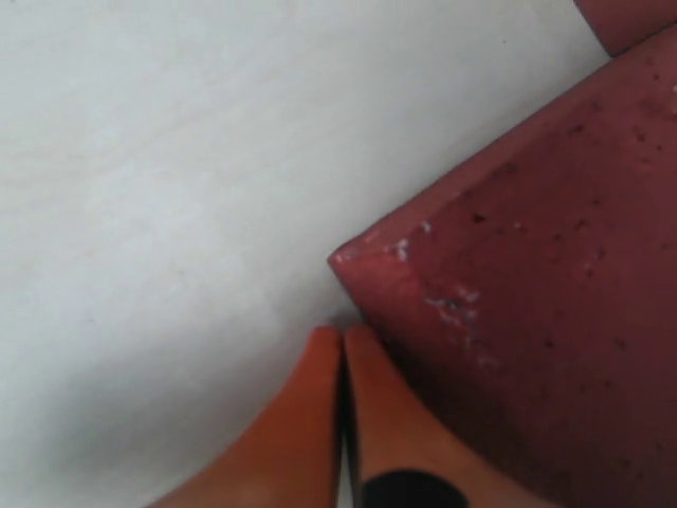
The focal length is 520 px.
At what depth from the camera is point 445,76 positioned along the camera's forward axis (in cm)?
14.2

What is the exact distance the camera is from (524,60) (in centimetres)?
14.8

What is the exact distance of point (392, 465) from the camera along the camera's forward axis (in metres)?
0.066

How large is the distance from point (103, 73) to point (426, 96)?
81 mm

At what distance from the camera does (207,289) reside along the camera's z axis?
122 mm

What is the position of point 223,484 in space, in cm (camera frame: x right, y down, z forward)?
(-1.3, 3.0, 6.2)

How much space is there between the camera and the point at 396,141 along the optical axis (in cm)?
13.8

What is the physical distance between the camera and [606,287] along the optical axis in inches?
3.71

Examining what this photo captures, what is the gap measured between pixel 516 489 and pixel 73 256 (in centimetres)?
10.0

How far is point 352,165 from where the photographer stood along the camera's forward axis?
0.441 ft

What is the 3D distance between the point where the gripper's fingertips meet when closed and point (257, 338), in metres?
0.022

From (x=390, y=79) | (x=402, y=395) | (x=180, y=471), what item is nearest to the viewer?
(x=402, y=395)

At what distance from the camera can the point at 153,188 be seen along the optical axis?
0.122 meters

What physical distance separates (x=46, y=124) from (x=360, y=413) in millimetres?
94

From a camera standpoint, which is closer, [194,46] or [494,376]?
[494,376]

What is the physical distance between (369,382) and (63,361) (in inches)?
2.72

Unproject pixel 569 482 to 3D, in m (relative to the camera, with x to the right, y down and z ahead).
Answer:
(0.040, 0.044, 0.092)

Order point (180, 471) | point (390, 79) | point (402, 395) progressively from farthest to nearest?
point (390, 79), point (180, 471), point (402, 395)

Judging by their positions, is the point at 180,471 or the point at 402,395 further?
the point at 180,471

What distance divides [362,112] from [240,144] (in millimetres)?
33

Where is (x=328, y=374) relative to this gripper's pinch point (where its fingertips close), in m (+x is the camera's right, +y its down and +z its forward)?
(-0.003, -0.006, -0.027)

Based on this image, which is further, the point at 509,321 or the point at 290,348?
the point at 290,348

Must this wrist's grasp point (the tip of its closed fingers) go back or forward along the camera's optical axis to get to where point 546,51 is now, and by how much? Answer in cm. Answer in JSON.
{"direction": "forward", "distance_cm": 3.0}

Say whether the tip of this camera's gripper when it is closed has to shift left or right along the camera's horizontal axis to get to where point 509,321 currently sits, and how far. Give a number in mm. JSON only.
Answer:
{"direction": "right", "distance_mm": 28}

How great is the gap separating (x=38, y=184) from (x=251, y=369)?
6.3 centimetres

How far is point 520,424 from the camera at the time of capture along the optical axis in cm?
9.0

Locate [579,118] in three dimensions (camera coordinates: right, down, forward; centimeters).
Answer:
(4.5, -2.1, 9.7)
